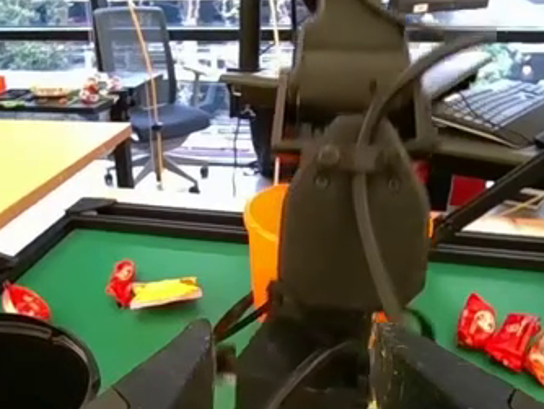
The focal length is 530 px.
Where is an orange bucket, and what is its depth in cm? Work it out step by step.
Pixel: (264, 204)
Edges: (254, 297), (266, 190)
Span in the image = √((266 - 254)² + (297 - 190)²) = 108 px
True span ≈ 11.4 cm
Distance from the camera = focal length × true span / span in the image = 530 × 11.4 / 108 = 55.9 cm
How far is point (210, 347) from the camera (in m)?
0.10
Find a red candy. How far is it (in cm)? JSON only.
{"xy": [510, 341], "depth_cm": 50.6}
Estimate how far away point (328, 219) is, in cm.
21.5
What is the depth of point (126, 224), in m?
0.78
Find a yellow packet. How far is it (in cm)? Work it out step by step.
Pixel: (170, 290)
Edges: (134, 296), (197, 286)
Span in the image = √((197 - 134)² + (296 - 286)²) = 64 px
True span ≈ 7.2 cm
Distance from the camera = focal length × true span / span in the image = 530 × 7.2 / 64 = 59.6 cm
